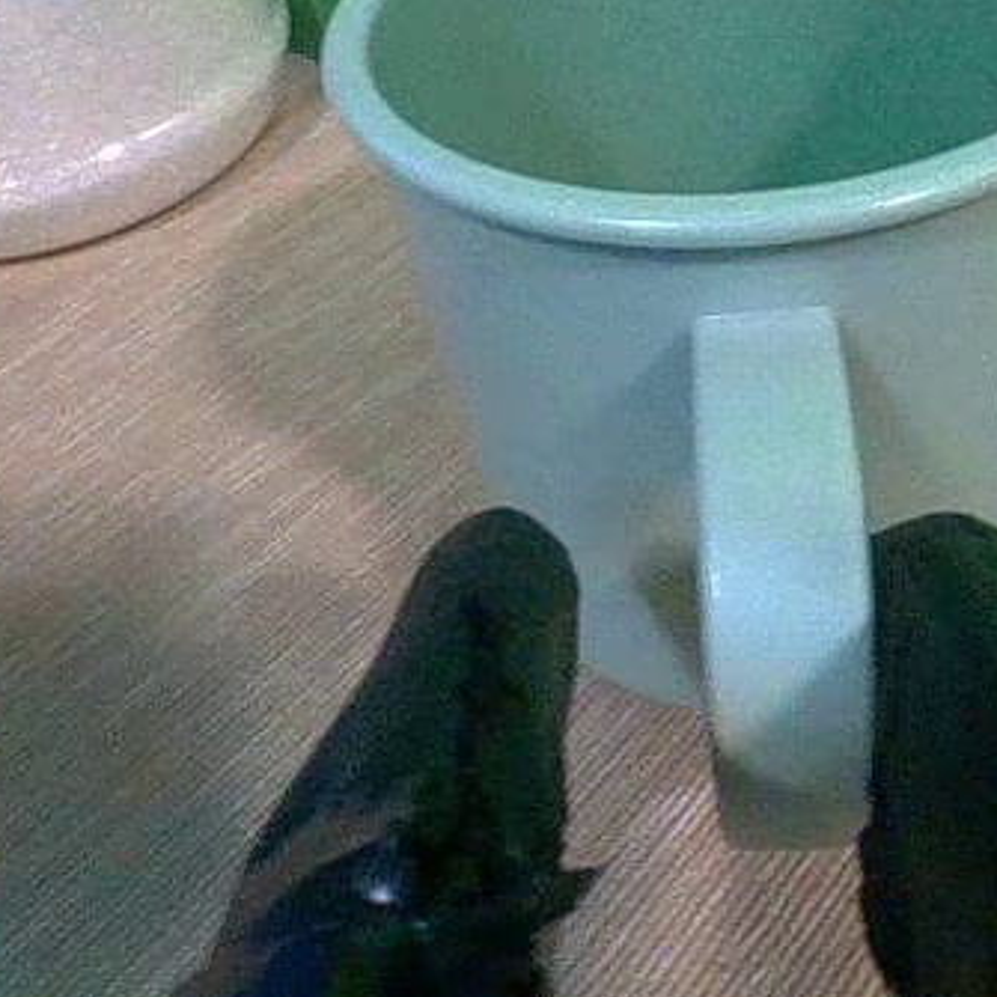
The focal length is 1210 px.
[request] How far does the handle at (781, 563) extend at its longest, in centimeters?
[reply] approximately 4.6 centimeters
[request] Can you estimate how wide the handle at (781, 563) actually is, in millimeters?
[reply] approximately 12 millimeters
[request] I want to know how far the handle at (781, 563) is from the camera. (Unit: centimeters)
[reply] approximately 8.7 centimeters
